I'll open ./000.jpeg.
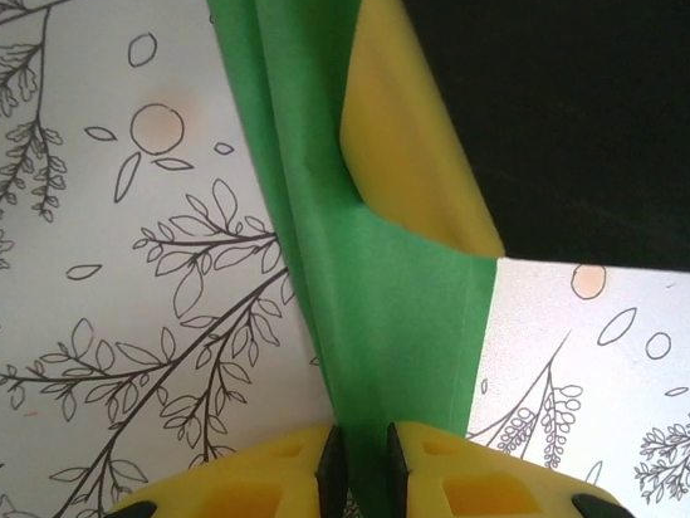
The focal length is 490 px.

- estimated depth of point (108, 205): 0.086 metres.
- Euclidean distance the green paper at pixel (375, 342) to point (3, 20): 0.085 metres.
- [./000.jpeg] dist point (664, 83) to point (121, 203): 0.080 metres.
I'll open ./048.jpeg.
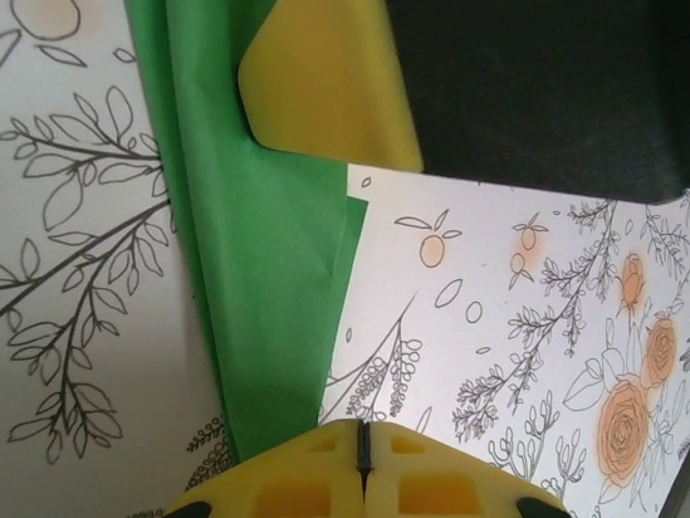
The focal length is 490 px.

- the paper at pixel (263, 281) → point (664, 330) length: 0.183 metres.
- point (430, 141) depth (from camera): 0.066 metres.
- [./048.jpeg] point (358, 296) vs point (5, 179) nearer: Point (5, 179).
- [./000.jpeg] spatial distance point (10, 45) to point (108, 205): 0.031 metres.
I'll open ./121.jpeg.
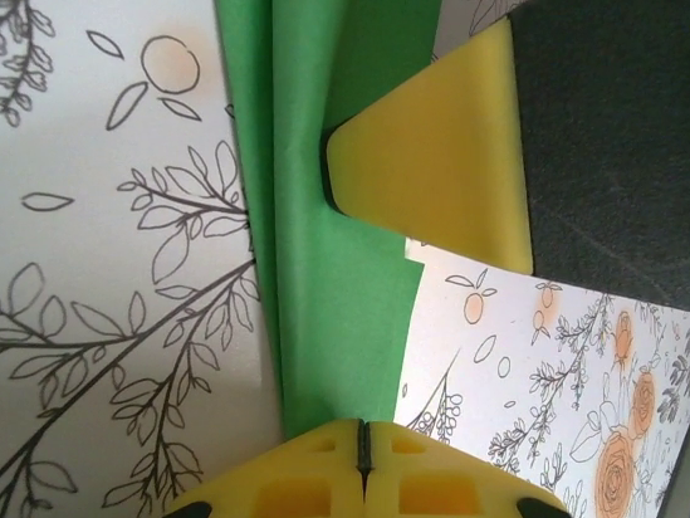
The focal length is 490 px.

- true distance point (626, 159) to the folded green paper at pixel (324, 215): 0.051 metres.
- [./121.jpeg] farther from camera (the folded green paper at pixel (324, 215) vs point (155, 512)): The folded green paper at pixel (324, 215).
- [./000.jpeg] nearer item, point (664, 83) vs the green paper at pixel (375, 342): Point (664, 83).
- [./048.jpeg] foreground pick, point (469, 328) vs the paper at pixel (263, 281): The paper at pixel (263, 281).
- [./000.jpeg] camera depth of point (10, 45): 0.083 metres.
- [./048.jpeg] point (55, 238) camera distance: 0.077 metres.
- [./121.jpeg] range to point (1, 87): 0.062 metres.
